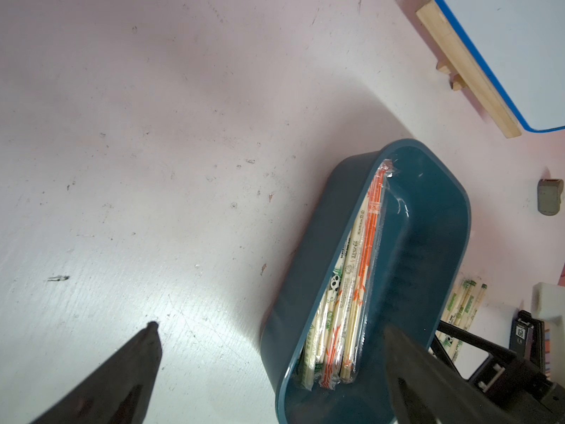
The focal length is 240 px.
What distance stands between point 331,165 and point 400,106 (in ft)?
0.369

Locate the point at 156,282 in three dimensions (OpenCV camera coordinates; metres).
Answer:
(-0.096, 0.050, 0.175)

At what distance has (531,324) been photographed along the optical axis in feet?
1.628

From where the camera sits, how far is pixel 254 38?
0.604 feet

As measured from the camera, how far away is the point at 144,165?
0.527 ft

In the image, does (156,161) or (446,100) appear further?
(446,100)

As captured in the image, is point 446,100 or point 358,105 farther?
point 446,100

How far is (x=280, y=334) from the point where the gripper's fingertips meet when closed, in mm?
108

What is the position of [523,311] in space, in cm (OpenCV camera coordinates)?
(48.9, 18.9, 51.5)

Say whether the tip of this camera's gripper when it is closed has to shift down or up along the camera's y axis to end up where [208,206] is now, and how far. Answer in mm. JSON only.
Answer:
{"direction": "up", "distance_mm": 54}

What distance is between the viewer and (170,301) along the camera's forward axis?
0.183 metres

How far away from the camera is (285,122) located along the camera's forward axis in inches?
8.12

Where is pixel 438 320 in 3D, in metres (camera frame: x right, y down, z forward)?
(0.155, 0.102, 0.248)

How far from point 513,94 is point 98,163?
0.424 m

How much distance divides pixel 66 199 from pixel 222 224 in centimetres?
10.3

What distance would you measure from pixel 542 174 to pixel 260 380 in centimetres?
60.8

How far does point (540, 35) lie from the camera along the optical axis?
23.1 cm

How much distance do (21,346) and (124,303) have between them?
0.197 ft

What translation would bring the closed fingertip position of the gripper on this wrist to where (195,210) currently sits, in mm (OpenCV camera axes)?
(-62, -51, 86)

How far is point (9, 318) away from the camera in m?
0.137

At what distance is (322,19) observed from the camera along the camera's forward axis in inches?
8.24

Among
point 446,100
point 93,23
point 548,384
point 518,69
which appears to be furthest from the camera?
point 446,100

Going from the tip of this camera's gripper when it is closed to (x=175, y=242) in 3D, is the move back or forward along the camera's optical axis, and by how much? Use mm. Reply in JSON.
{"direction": "forward", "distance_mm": 82}

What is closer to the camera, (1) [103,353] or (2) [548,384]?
(1) [103,353]

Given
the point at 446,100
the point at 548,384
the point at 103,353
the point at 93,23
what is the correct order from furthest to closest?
the point at 446,100, the point at 548,384, the point at 103,353, the point at 93,23

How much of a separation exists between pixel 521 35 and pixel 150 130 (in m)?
0.340

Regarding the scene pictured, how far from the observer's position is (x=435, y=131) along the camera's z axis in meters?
0.305
